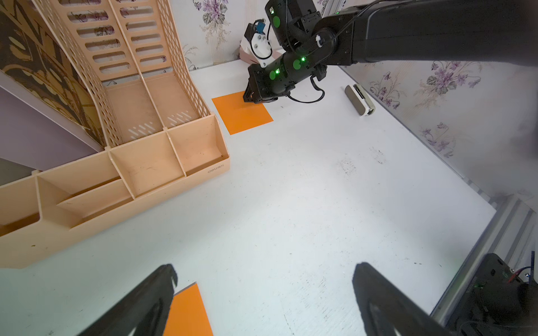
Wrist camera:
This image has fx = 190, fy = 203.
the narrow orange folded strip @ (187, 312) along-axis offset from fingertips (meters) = 0.089
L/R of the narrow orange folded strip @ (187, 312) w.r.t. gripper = left
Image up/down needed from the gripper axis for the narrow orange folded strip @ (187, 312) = down
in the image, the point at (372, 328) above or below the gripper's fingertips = below
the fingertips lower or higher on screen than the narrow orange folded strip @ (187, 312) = higher
